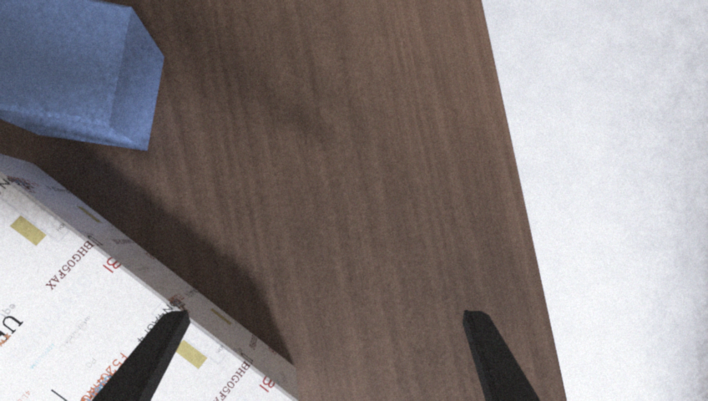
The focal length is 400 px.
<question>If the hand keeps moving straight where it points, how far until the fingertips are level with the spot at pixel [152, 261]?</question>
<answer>3.8 centimeters.</answer>
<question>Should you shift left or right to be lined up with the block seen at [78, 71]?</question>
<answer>Left.</answer>
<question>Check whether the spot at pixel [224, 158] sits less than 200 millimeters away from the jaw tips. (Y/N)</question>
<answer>Y.</answer>
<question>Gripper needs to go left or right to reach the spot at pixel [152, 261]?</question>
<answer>Left.</answer>
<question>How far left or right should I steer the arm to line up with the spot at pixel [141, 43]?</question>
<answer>Left 6.4 centimeters.</answer>
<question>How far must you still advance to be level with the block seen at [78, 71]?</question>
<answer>4.2 centimeters.</answer>
